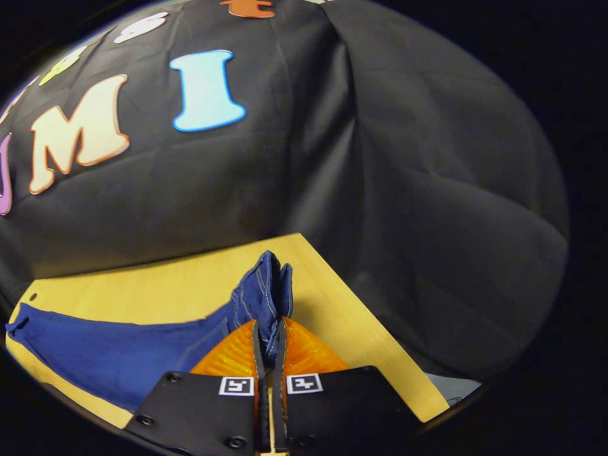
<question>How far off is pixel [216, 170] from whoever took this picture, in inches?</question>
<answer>Somewhere near 16.8 in.</answer>
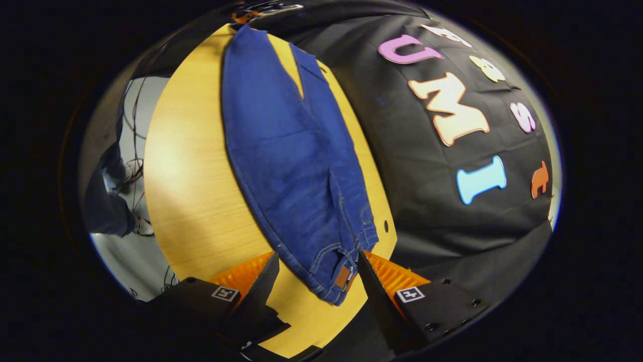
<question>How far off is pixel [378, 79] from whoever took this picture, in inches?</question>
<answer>Somewhere near 23.5 in.</answer>
